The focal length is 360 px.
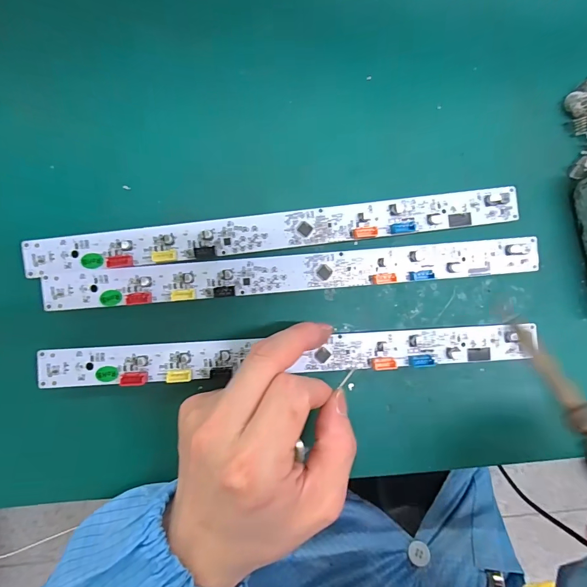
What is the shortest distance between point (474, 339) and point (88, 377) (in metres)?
0.23

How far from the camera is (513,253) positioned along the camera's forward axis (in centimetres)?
22.0

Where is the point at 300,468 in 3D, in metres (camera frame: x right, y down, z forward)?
(0.003, 0.087, 0.181)

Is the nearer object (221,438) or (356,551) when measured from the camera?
(221,438)

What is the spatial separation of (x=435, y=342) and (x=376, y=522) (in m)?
0.24

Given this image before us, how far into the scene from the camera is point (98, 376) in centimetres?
20.6

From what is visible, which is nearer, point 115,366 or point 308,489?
point 308,489

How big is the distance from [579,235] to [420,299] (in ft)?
0.37

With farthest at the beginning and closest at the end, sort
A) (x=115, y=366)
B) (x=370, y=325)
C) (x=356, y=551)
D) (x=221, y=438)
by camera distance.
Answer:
(x=356, y=551), (x=370, y=325), (x=115, y=366), (x=221, y=438)

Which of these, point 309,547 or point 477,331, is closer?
point 477,331

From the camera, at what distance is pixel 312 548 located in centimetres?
34.2

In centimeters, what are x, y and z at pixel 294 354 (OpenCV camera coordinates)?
(0.0, 3.1, 18.5)

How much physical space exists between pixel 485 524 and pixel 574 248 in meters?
0.32

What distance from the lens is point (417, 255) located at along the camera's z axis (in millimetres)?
220

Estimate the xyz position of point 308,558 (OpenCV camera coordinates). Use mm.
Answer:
(13, 246, 338)

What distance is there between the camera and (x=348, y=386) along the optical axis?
0.23 metres

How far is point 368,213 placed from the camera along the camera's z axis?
8.64 inches

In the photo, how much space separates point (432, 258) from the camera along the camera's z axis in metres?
0.22

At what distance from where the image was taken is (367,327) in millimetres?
229

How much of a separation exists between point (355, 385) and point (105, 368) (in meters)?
0.15

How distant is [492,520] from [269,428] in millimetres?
381

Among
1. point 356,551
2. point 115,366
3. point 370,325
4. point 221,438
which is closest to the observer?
point 221,438

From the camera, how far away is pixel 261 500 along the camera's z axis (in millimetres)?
151
